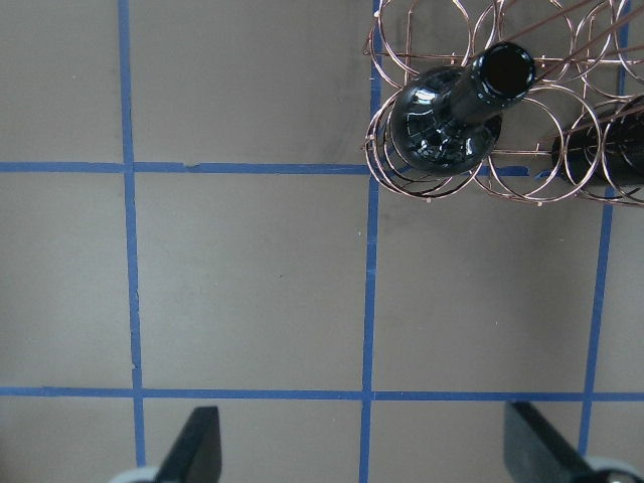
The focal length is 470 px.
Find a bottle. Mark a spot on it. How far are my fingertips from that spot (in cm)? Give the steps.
Where the fingertips would meet: pixel (359, 413), depth ≈ 16.0 cm
Bottle: pixel (446, 113), depth ≈ 26.8 cm
Forward = object depth − fingertip depth = 26.8 − 16.0 = 10.8 cm
Right of the fingertips ≈ 5.7 cm
Down from the fingertips ≈ -13.2 cm
Distance = √(forward² + right² + down²) = √(10.8² + 5.7² + (-13.2)²) = 18.0 cm
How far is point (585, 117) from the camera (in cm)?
43.1
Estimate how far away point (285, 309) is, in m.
0.48
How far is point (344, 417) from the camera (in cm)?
50.0
